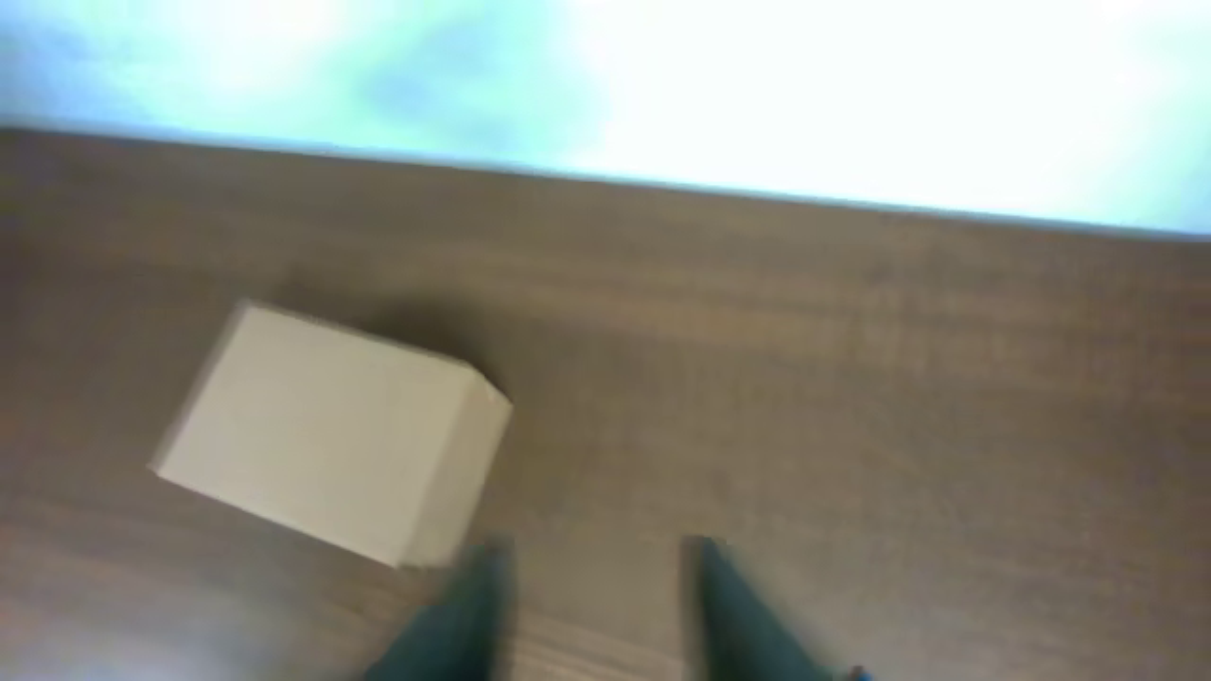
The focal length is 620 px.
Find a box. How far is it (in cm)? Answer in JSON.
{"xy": [324, 434], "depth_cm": 42.2}
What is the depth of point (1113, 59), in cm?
36.3
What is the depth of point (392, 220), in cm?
61.4
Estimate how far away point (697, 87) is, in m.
0.46
